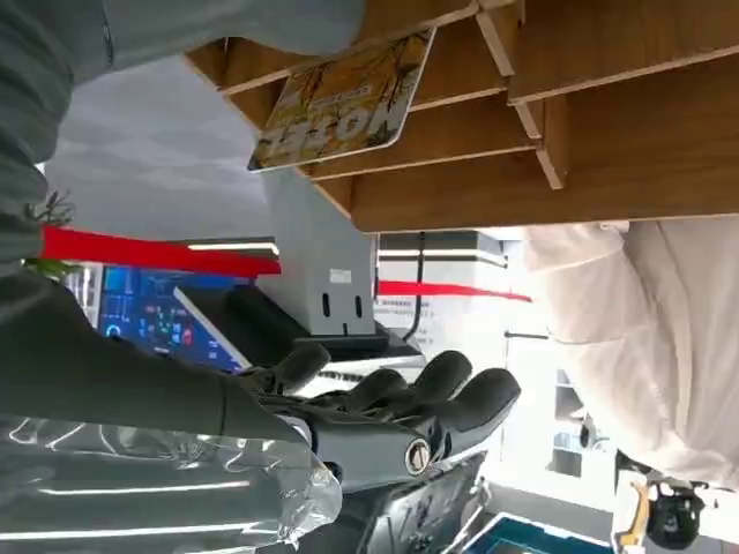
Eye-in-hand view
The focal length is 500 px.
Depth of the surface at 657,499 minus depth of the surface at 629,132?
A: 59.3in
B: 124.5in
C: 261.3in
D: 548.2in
A
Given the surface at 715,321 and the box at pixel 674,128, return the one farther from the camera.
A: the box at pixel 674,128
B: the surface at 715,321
B
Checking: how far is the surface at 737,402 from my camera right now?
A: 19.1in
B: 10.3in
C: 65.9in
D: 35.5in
A
